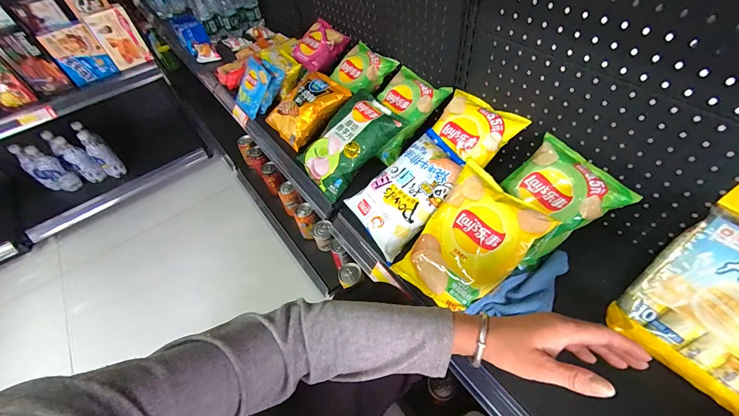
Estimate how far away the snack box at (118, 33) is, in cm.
98.2
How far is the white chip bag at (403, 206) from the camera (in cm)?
59.5
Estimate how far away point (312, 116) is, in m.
0.77
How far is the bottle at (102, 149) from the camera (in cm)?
117.8
